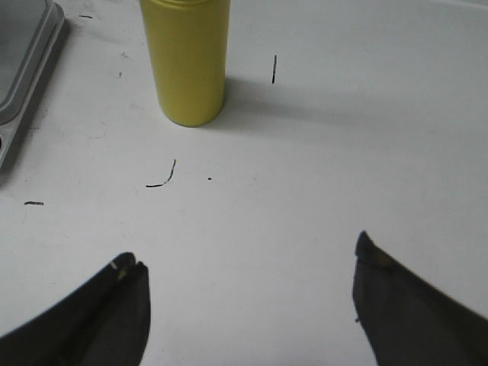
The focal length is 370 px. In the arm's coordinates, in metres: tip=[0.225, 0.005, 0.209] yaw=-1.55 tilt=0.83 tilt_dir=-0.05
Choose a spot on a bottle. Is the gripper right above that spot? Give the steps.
Bottle: at (187, 30)
Going straight down, the gripper lands at: (232, 330)
Offset right in the image ≈ -0.033 m
Offset up in the image ≈ 0.177 m
Image right, in the arm's axes = (cos(yaw), sin(yaw)) = (cos(-1.55), sin(-1.55)) = (0.021, -1.000)
Image up, in the arm's axes = (-sin(yaw), cos(yaw)) = (1.000, 0.021)
Move = offset right · image right + offset up · image up = -0.033 · (0.021, -1.000) + 0.177 · (1.000, 0.021) = (0.176, 0.037) m
Target = tip + move = (0.225, 0.005) + (0.176, 0.037) = (0.401, 0.042) m
Length of the move = √(0.176² + 0.037²) = 0.180 m
Lined up (within 0.02 m)? 0.180 ≥ 0.02, so no
